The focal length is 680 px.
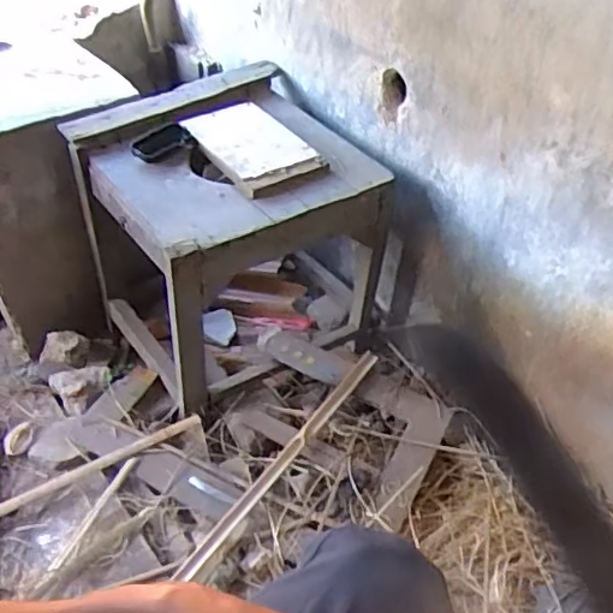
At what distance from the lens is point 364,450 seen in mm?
1244

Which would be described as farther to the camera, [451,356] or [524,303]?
[451,356]

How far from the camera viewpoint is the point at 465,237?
1.20m

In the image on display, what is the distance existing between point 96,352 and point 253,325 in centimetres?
34.2

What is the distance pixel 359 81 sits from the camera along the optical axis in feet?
4.09

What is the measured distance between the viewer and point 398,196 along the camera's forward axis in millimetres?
1260

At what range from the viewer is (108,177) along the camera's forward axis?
3.745 feet

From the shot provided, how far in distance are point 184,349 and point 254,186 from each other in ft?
0.99

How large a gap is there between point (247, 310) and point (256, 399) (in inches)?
10.25

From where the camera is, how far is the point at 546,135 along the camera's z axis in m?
0.98

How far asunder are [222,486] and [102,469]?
0.21 meters

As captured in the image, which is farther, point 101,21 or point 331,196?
point 101,21

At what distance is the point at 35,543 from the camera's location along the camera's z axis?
3.623ft

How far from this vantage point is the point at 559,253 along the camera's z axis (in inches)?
41.28

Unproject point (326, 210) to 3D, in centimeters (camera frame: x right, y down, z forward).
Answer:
(3.2, -15.5, 111.1)

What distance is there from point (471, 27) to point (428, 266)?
463mm

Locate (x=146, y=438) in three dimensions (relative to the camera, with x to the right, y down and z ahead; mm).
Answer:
(-287, 236, 1223)

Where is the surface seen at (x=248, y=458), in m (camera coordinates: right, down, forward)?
(-0.106, 0.277, 1.246)

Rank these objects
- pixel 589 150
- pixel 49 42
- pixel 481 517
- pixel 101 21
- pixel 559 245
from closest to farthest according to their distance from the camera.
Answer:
pixel 589 150 → pixel 559 245 → pixel 481 517 → pixel 49 42 → pixel 101 21

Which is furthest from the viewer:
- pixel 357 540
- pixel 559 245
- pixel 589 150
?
pixel 559 245

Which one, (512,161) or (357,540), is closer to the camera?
(357,540)

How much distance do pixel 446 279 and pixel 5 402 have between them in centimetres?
88.9

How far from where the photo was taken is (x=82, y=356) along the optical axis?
1411 millimetres
